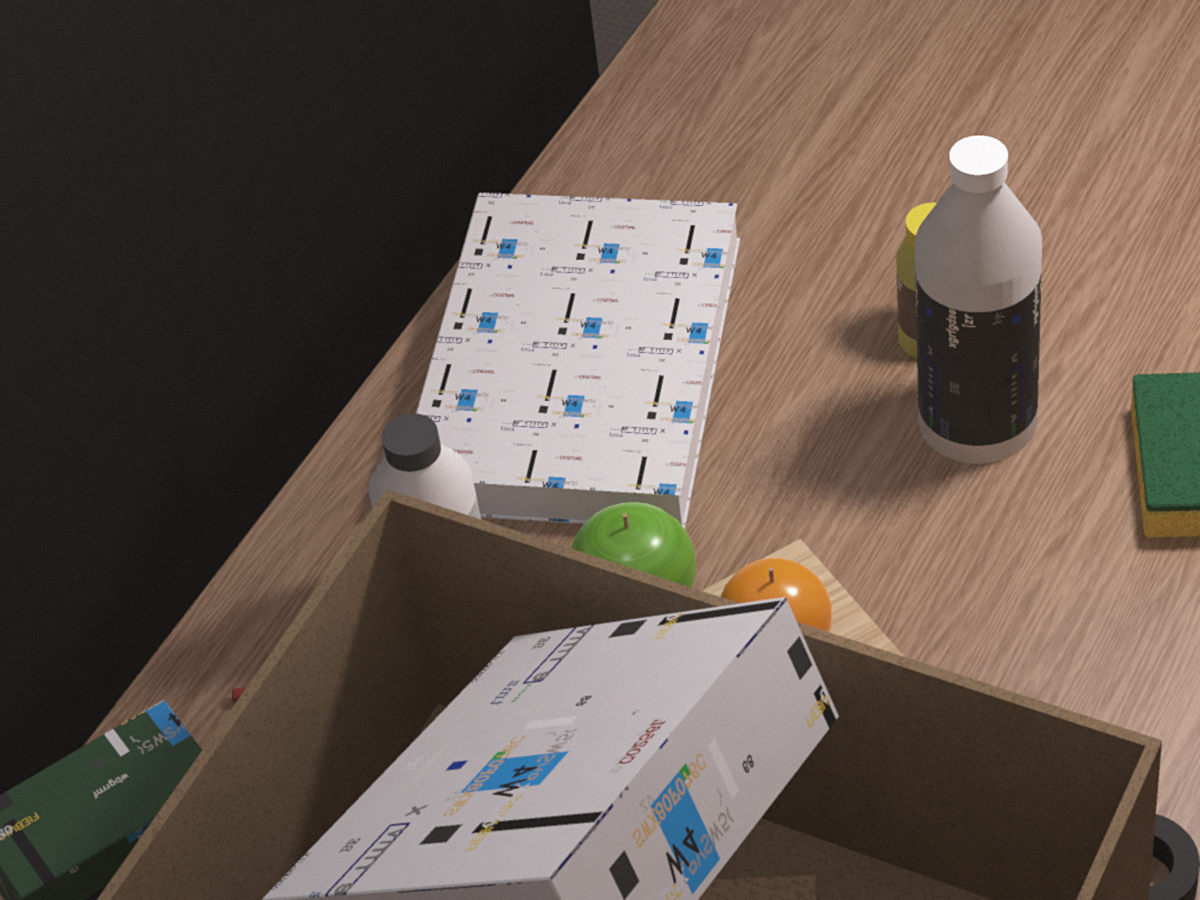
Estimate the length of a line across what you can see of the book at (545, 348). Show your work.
Real span: about 16.6 cm
Endpoints: (440, 328), (712, 380)
Span in the image = sqrt((712 - 440)^2 + (380 - 328)^2) = 277 px
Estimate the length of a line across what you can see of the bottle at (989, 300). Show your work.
Real span: about 6.7 cm
Endpoints: (916, 300), (1040, 300)
Span in the image = 1040 - 916 = 124 px
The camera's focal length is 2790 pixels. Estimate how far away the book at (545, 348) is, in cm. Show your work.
Depth = focal length * real span / span in the image = 2790 * 16.6 / 277 = 167.2 cm
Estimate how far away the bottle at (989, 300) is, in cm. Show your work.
Depth = focal length * real span / span in the image = 2790 * 6.7 / 124 = 150.8 cm
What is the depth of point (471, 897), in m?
1.128
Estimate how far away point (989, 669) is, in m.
1.487
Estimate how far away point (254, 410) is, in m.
2.076
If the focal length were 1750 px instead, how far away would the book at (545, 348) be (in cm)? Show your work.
Depth = focal length * real span / span in the image = 1750 * 16.6 / 277 = 104.9 cm
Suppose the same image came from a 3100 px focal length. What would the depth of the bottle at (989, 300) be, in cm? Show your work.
Depth = focal length * real span / span in the image = 3100 * 6.7 / 124 = 167.5 cm
